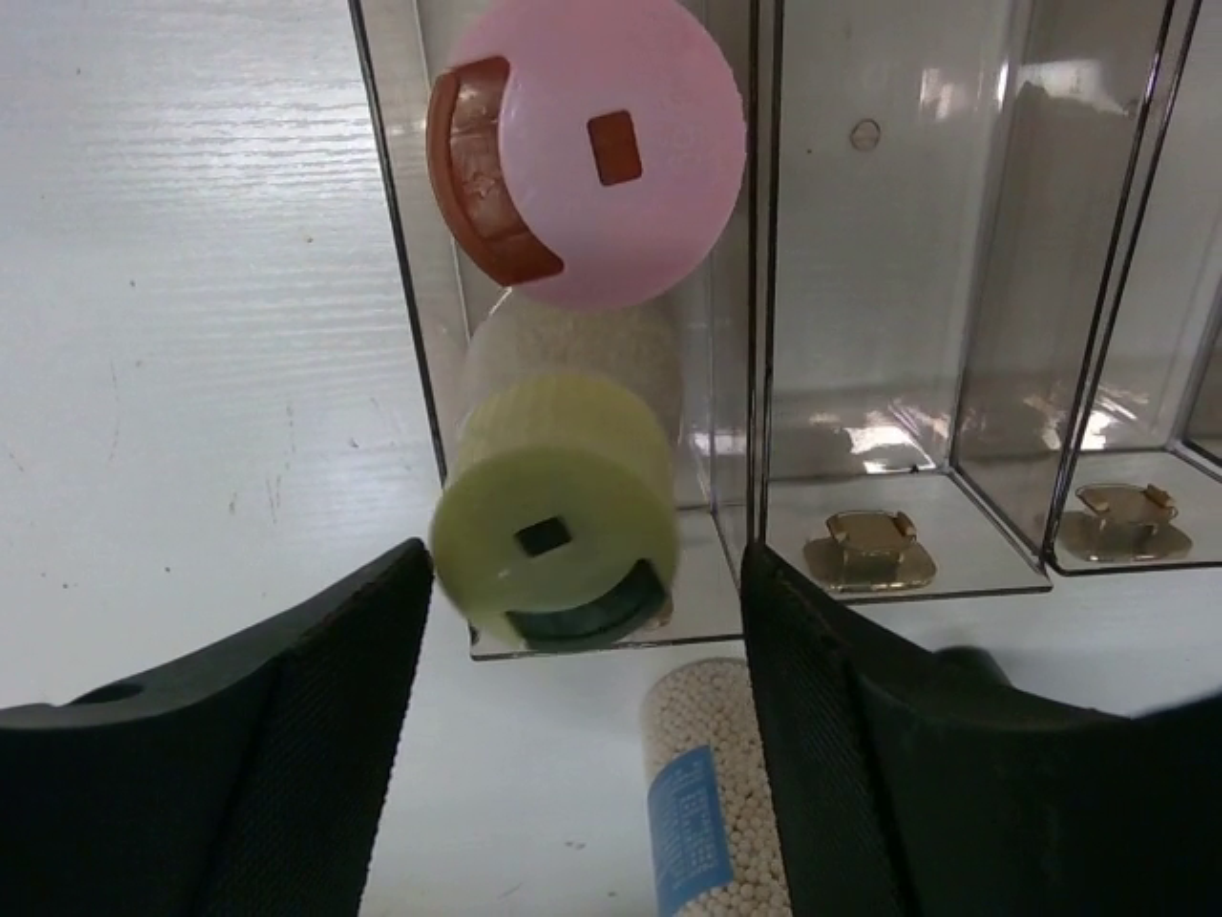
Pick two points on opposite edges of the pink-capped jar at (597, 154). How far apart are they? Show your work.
Real size ≈ 4.6 cm
Endpoints: (428, 154), (745, 154)
Apparent size = 745 − 428 = 317 px
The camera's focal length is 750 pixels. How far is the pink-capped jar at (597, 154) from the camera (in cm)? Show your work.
Distance from the camera = focal length × real size / apparent size = 750 × 4.6 / 317 = 10.9 cm
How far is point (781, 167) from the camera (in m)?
0.213
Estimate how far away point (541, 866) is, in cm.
34.4
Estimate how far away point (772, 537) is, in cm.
24.4
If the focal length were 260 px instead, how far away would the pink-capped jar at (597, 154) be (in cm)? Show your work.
Distance from the camera = focal length × real size / apparent size = 260 × 4.6 / 317 = 3.8 cm
